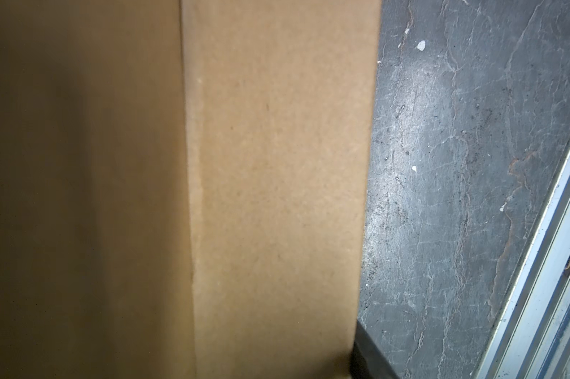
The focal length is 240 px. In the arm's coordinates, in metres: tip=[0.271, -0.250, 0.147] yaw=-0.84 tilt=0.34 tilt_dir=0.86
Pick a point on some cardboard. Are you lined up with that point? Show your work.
Cardboard: pixel (219, 332)
Spot straight below the gripper: (281, 224)
Offset right in the image ≈ -0.013 m
Offset up in the image ≈ 0.020 m (measured in the arm's xy plane; from this camera angle, the point appears below the landing spot)
Image right, in the arm's axes = (cos(yaw), sin(yaw)) = (cos(-0.84), sin(-0.84)) = (0.667, -0.745)
Image up, in the arm's axes = (-sin(yaw), cos(yaw)) = (0.745, 0.667)
Move = offset right × image right + offset up × image up = -0.013 × (0.667, -0.745) + 0.020 × (0.745, 0.667) = (0.006, 0.023) m
New position = tip + move = (0.271, -0.250) + (0.006, 0.023) = (0.277, -0.227) m
Distance to move = √(0.006² + 0.023²) = 0.024 m
Lined up (within 0.02 m)? 0.024 ≥ 0.02, so no
